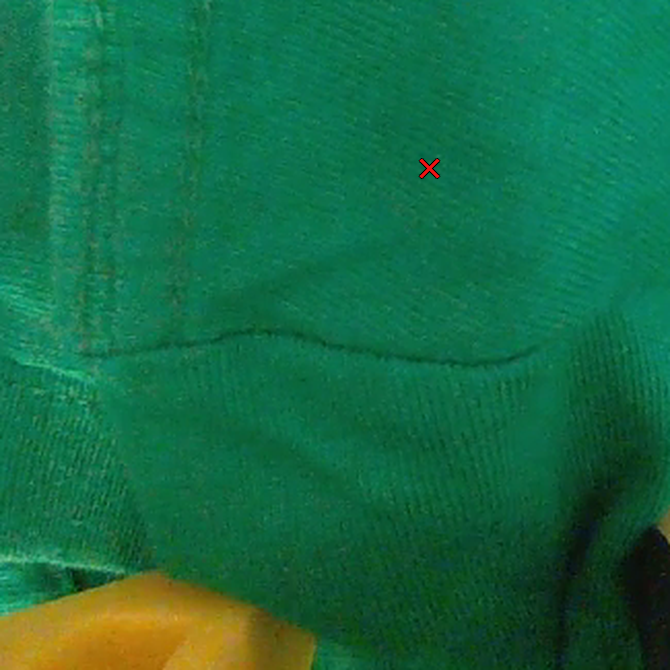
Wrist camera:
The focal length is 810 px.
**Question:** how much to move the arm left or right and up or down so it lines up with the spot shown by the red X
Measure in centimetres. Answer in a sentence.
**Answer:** Move 0.4 centimeters left and 4.4 centimeters up to align with the spot shown by the red X.

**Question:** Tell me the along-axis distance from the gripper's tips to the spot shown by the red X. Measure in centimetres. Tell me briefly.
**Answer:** 0.8 centimeters from the fingertips.

